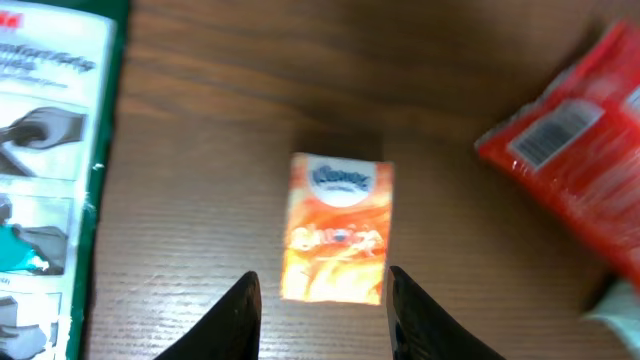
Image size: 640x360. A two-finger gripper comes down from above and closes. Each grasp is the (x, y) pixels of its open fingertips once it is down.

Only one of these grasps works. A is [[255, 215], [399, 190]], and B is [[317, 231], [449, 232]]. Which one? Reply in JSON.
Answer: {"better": "A", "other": "finger_hits_object"}

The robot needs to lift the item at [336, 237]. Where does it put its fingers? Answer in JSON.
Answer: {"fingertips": [[253, 204], [397, 235]]}

